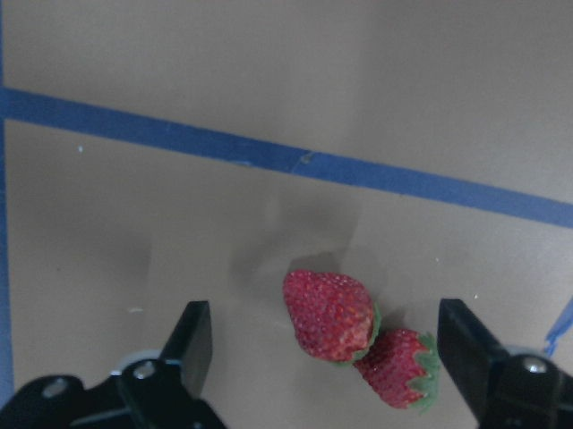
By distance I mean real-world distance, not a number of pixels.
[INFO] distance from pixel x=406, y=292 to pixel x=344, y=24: 0.108 meters
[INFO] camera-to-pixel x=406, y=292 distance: 0.175 meters
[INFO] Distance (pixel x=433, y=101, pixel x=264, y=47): 0.059 meters
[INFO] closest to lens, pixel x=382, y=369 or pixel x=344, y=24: Pixel x=344, y=24
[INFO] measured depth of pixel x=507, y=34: 0.134 meters
